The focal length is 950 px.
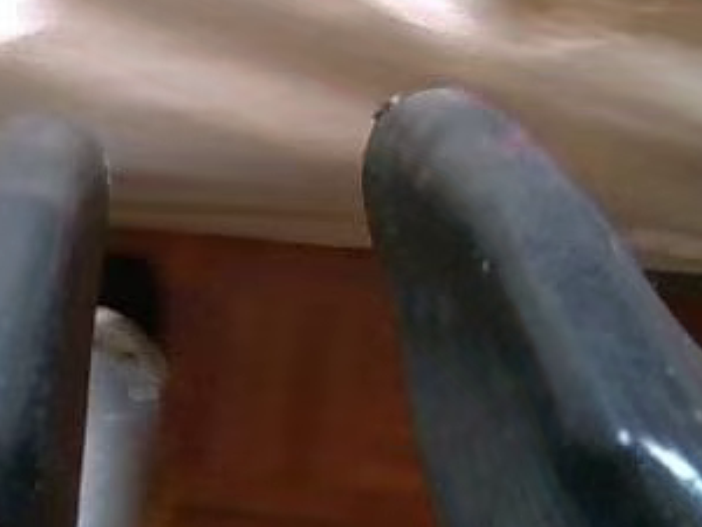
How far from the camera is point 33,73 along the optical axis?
253 mm

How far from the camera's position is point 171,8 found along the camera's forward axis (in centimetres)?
24.8

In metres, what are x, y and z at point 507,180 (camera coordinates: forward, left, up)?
(0.076, -0.012, 0.007)

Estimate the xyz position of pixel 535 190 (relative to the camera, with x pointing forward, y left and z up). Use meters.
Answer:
(0.075, -0.014, 0.006)

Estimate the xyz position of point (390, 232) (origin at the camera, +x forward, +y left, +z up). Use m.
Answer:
(0.090, -0.003, 0.003)

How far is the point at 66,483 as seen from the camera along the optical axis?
0.221ft

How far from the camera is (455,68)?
265mm

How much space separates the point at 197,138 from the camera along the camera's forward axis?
28.0cm

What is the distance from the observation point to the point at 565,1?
256 mm

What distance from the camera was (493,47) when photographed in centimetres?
26.1

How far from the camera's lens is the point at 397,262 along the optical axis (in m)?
0.088

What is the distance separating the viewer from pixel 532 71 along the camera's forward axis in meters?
0.266
